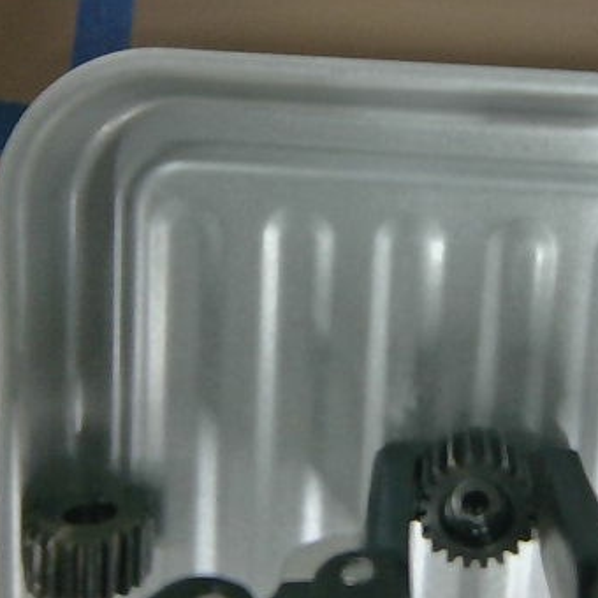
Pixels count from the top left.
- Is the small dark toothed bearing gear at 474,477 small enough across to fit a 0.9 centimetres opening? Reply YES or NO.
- NO
